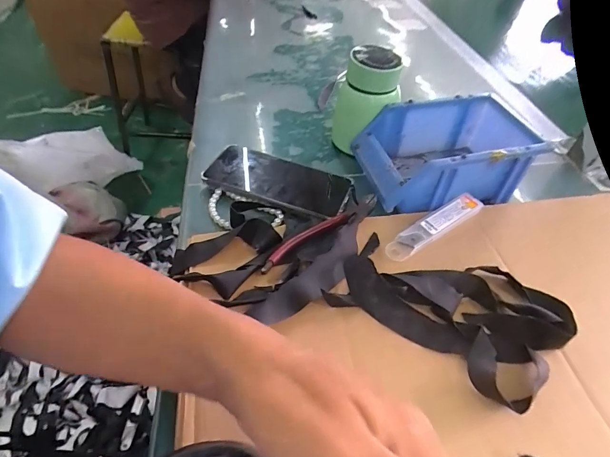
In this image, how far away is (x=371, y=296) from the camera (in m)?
0.306

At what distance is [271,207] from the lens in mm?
396

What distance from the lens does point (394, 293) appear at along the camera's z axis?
0.997ft

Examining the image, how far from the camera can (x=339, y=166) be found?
1.552ft

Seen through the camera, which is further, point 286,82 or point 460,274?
point 286,82

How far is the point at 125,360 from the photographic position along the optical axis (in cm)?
19.7

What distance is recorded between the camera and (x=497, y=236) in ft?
1.242

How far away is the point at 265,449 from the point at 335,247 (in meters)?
0.222

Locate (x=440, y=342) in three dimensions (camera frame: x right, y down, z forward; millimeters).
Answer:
(108, 91, 290)

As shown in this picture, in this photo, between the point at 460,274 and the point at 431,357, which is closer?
the point at 431,357

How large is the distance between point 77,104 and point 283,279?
243.1 cm

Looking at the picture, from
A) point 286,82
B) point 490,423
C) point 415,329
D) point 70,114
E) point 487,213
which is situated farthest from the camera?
point 70,114

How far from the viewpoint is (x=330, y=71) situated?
688mm

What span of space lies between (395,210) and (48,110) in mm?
2520

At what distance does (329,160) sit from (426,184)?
14.5 cm

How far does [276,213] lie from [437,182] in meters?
0.172

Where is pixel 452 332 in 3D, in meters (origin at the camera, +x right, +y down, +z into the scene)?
(0.120, 0.085, 0.297)

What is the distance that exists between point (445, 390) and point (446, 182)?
20.3cm

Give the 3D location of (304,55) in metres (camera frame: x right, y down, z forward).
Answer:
(-0.001, -0.365, 0.767)

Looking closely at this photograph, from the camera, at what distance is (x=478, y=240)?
37.4cm

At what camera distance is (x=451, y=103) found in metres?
0.447

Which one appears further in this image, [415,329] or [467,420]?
[415,329]

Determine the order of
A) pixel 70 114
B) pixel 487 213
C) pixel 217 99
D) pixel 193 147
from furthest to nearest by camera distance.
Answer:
pixel 70 114, pixel 217 99, pixel 193 147, pixel 487 213
